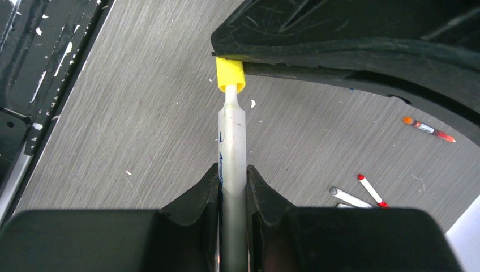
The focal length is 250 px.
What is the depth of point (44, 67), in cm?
25.8
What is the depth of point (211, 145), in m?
0.329
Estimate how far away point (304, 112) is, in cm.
34.2
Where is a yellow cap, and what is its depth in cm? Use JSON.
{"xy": [230, 76], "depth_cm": 11.6}
